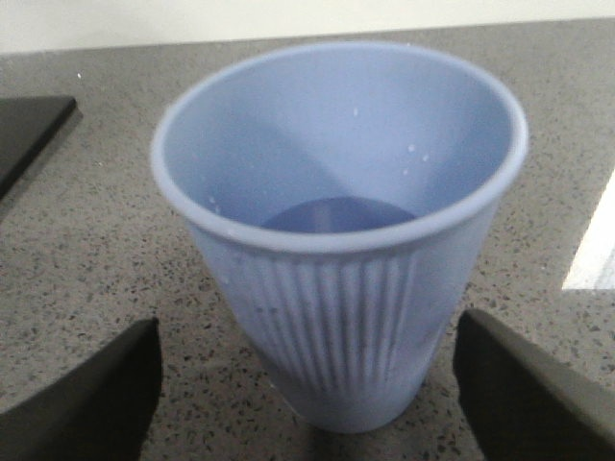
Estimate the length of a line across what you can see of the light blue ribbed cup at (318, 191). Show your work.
Actual size ≈ 8.8 cm
Edges: (251, 339), (386, 43)
Size in the image = √((386 − 251)² + (339 − 43)²) = 325 px
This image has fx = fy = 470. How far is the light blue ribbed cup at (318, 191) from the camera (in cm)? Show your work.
Distance from the camera = focal length × actual size ÷ size in the image = 470 × 8.8 ÷ 325 = 12.7 cm
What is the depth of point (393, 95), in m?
0.136
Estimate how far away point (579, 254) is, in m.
0.207
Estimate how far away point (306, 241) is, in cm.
7.8
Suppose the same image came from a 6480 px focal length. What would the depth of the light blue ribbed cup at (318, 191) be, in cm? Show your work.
Distance from the camera = focal length × actual size ÷ size in the image = 6480 × 8.8 ÷ 325 = 175.5 cm
